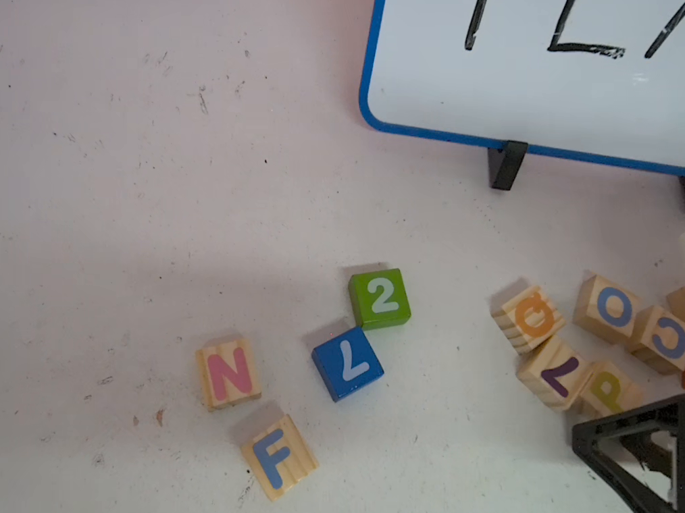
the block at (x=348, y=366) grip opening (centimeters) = 3
